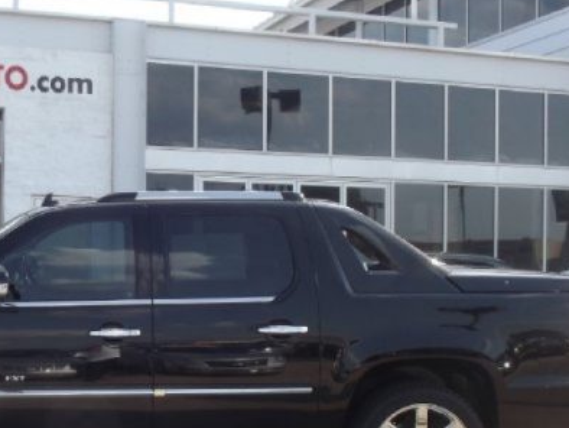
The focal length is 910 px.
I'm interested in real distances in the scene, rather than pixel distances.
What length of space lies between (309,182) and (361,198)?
112 cm

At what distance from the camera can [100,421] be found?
15.7ft

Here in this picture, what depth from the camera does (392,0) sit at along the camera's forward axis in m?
27.5

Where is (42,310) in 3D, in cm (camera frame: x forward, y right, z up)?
(481, -131, -52)

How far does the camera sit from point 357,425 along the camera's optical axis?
16.6ft

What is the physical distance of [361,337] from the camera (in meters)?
5.05

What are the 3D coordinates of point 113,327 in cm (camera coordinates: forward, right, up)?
(483, -92, -61)

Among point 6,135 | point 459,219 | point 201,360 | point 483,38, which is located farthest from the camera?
point 483,38

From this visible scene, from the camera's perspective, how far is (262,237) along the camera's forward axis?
5.21m

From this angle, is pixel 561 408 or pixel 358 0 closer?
pixel 561 408

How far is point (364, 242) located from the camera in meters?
5.35

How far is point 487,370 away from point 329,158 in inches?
512

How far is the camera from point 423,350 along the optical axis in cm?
510

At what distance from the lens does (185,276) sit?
5026 millimetres

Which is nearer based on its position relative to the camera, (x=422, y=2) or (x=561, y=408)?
(x=561, y=408)

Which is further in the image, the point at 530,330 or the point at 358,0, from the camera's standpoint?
the point at 358,0

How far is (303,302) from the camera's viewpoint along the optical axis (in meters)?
5.06

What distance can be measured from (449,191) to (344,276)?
14.2 m

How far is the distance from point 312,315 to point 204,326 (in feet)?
1.98

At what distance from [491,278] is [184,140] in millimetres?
12202

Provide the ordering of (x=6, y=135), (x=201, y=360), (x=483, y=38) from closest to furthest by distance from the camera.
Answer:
(x=201, y=360) → (x=6, y=135) → (x=483, y=38)

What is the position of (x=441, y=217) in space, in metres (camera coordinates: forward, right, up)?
(18.91, 3.12, -0.09)

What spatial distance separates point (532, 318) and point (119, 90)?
493 inches
